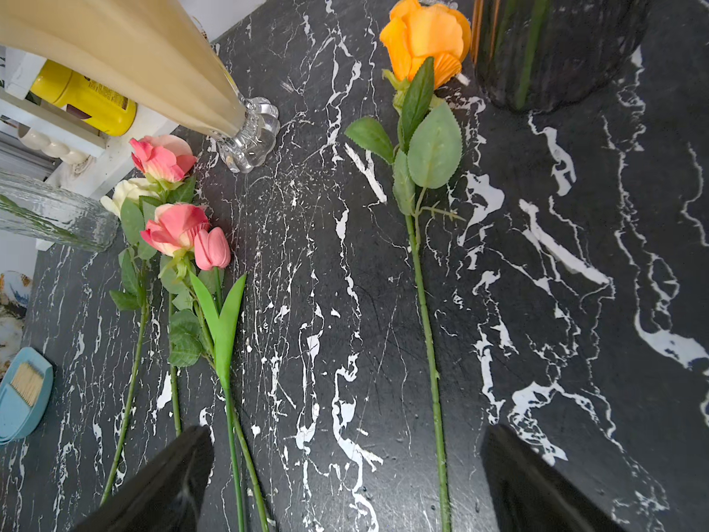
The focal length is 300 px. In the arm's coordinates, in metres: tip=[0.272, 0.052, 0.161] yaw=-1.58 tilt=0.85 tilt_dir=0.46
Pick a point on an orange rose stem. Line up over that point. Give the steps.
Orange rose stem: pixel (409, 218)
Where the gripper would land: (438, 393)
Offset right in the picture ≈ -0.013 m
Offset up in the picture ≈ 0.129 m
Picture right, in the arm's axes = (cos(yaw), sin(yaw)) = (cos(-1.58), sin(-1.58)) = (-0.009, -1.000)
Picture up, in the arm's axes = (-sin(yaw), cos(yaw)) = (1.000, -0.009)
Move = offset right × picture right + offset up × picture up = -0.013 × (-0.009, -1.000) + 0.129 × (1.000, -0.009) = (0.129, 0.012) m
New position = tip + move = (0.272, 0.052) + (0.129, 0.012) = (0.401, 0.064) m
Length of the move = √(0.129² + 0.012²) = 0.130 m
Already lined up (within 0.02 m)? 0.130 ≥ 0.02, so no
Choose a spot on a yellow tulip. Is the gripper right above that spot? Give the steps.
Yellow tulip: pixel (423, 32)
Where the gripper would land: (438, 393)
Offset right in the picture ≈ 0.018 m, ignoring height (the point only appears left of the landing spot because of the viewpoint)
Offset up in the picture ≈ 0.250 m
Picture right, in the arm's axes = (cos(yaw), sin(yaw)) = (cos(-1.58), sin(-1.58)) = (-0.009, -1.000)
Picture up, in the arm's axes = (-sin(yaw), cos(yaw)) = (1.000, -0.009)
Move = offset right × picture right + offset up × picture up = 0.018 × (-0.009, -1.000) + 0.250 × (1.000, -0.009) = (0.250, -0.020) m
New position = tip + move = (0.272, 0.052) + (0.250, -0.020) = (0.522, 0.032) m
Length of the move = √(0.250² + (-0.020)²) = 0.251 m
Lined up (within 0.02 m)? 0.251 ≥ 0.02, so no
